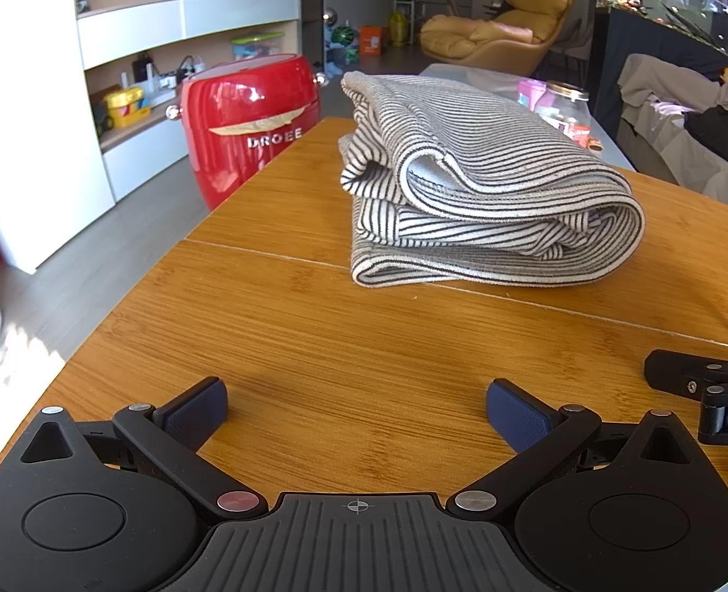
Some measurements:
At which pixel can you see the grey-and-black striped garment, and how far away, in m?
484,185, 0.179 metres
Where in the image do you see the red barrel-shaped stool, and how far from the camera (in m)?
253,119, 0.592 metres
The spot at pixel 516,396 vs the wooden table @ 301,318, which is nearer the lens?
the spot at pixel 516,396
